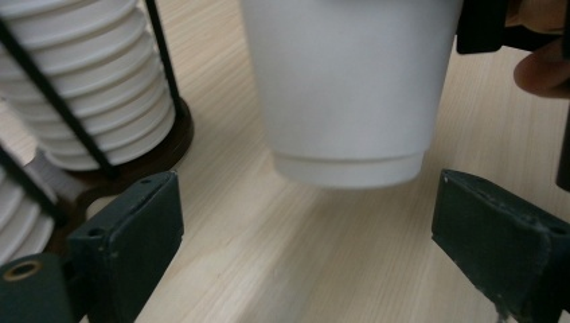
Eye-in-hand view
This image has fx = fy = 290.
the spot at pixel 175,92 camera range:
20.2 centimeters
straight-line distance the spot at pixel 352,198 to the spot at pixel 175,92:
14.1 centimeters
distance from camera to the spot at pixel 243,280:
15.5 centimeters
the spot at pixel 191,206 distance to camera:
18.4 centimeters
the spot at pixel 381,210 depth beyond the spot at pixel 398,291:
3.1 centimeters
